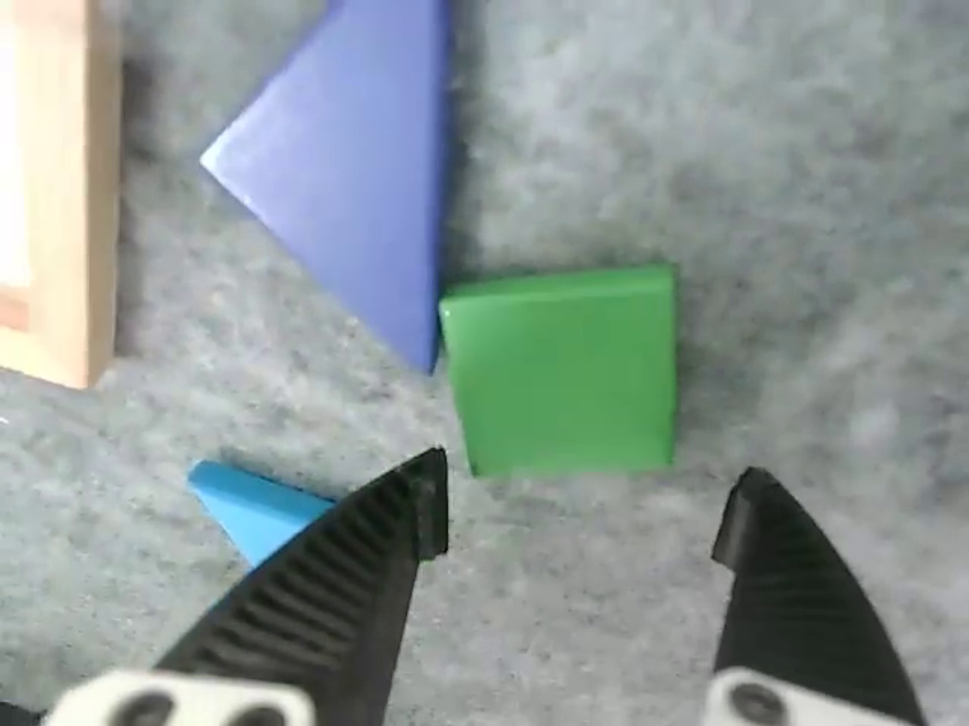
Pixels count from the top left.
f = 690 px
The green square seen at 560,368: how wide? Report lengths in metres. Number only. 0.034
